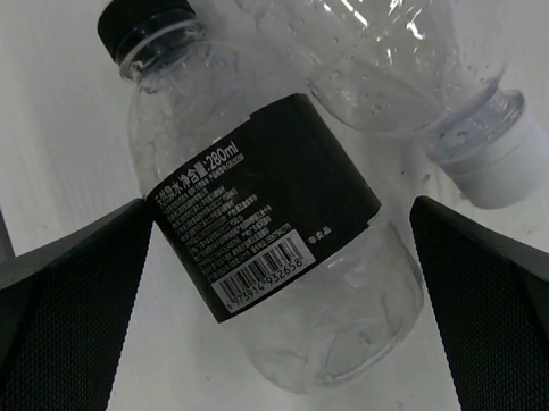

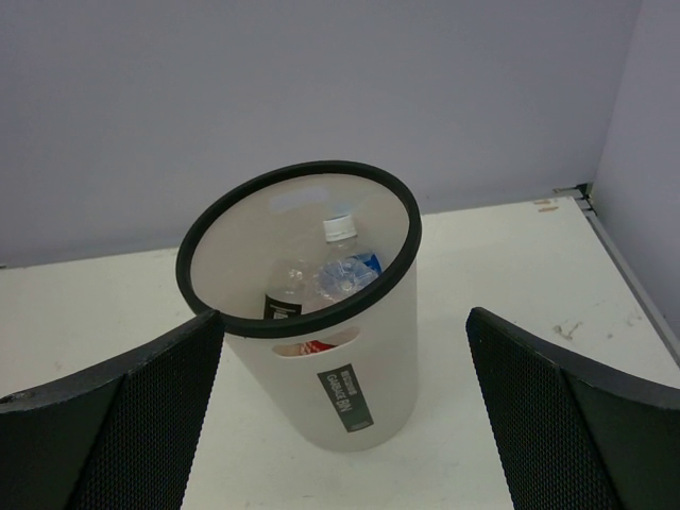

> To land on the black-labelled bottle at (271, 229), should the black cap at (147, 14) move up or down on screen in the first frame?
down
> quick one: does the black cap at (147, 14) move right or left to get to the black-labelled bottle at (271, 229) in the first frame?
right
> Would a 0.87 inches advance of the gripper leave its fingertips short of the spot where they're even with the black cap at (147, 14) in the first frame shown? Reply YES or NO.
YES
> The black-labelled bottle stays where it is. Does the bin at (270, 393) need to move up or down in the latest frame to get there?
up
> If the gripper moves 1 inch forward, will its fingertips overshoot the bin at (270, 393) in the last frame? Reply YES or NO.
NO
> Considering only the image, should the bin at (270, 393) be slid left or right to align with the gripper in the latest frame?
right
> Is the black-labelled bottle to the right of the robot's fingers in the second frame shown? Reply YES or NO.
NO
